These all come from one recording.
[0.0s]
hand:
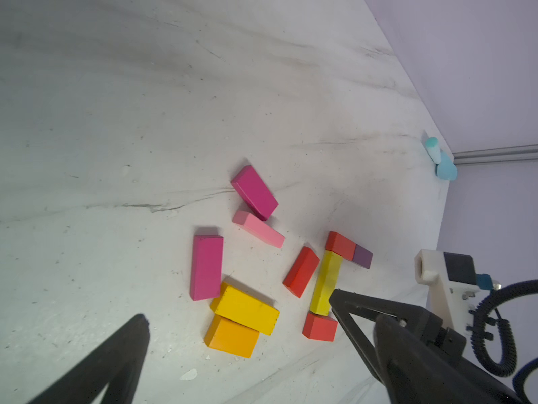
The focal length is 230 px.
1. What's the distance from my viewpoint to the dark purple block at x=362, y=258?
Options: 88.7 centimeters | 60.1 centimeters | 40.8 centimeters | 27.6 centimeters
40.8 centimeters
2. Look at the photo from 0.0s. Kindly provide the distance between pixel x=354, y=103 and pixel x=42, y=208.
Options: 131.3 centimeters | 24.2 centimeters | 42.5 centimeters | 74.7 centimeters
42.5 centimeters
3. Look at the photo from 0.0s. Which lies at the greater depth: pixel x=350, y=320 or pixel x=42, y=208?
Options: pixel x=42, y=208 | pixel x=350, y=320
pixel x=350, y=320
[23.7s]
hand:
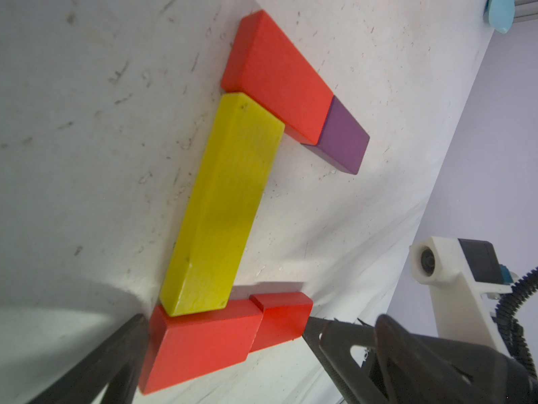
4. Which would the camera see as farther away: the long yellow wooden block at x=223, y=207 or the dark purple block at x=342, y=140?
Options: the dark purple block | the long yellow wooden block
the dark purple block
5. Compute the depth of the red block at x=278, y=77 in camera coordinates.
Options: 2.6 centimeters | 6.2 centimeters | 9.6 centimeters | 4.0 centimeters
9.6 centimeters
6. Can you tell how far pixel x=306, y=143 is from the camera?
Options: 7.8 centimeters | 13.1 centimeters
13.1 centimeters
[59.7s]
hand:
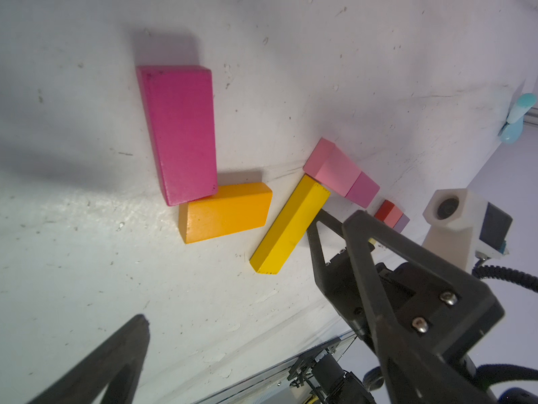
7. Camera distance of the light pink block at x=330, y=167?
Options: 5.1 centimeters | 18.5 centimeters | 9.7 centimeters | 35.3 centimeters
18.5 centimeters
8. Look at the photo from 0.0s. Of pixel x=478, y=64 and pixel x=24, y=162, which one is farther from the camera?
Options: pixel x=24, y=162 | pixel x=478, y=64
pixel x=478, y=64
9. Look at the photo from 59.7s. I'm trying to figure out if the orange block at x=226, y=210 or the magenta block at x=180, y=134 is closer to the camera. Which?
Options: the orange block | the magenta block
the magenta block
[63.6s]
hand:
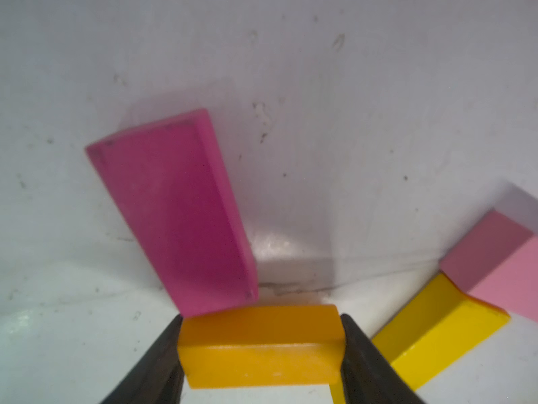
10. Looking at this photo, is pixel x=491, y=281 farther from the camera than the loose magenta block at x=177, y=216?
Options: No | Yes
Yes
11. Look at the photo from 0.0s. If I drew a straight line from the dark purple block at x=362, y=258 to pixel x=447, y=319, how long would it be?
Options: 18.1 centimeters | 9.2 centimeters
18.1 centimeters
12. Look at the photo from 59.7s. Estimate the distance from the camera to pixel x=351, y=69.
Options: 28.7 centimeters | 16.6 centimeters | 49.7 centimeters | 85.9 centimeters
16.6 centimeters
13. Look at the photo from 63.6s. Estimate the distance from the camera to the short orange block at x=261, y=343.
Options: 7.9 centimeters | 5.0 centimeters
7.9 centimeters
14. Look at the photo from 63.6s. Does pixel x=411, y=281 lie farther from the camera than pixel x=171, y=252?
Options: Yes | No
Yes
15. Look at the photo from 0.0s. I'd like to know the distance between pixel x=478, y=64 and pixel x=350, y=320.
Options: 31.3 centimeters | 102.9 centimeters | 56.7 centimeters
56.7 centimeters
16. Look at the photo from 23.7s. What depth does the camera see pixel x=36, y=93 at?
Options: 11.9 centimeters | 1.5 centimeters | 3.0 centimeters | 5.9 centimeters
5.9 centimeters
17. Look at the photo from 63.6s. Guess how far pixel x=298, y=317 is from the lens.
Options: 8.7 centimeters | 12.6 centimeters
8.7 centimeters
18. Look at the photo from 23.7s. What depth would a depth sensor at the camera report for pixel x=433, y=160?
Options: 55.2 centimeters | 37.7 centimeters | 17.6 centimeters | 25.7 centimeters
37.7 centimeters
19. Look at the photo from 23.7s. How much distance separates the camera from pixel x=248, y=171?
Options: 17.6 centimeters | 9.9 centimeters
9.9 centimeters
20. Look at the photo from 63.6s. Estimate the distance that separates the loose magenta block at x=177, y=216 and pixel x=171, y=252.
1.2 centimeters
